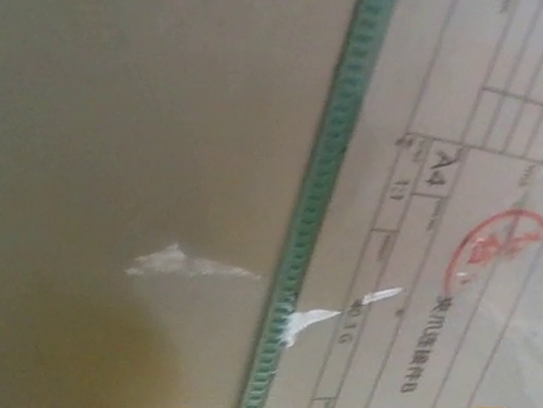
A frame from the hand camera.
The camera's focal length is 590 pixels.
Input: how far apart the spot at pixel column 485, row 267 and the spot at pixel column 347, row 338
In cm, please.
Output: ~2.9 cm
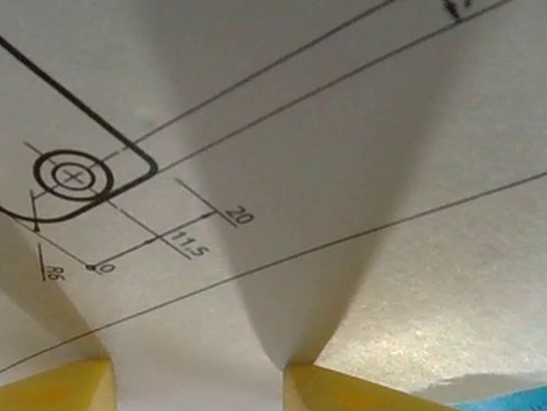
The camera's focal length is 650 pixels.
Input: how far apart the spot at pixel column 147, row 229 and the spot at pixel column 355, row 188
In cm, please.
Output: ~2.2 cm
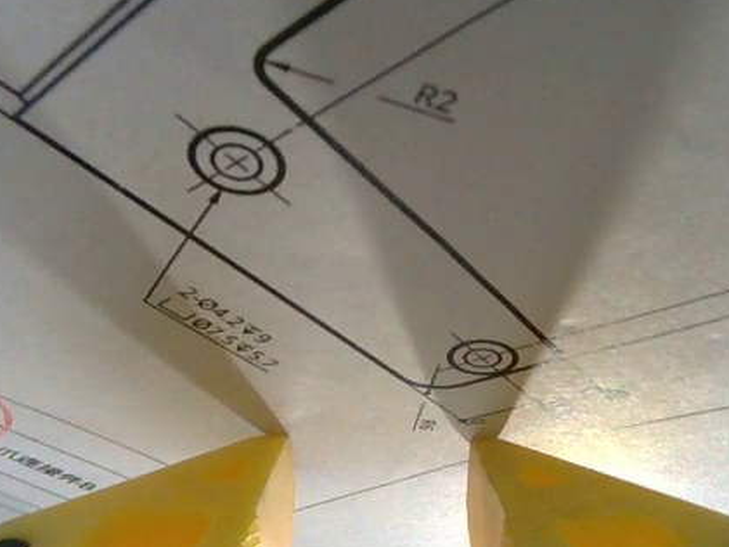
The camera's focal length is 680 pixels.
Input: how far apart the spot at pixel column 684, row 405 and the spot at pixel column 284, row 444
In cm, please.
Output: ~4.8 cm
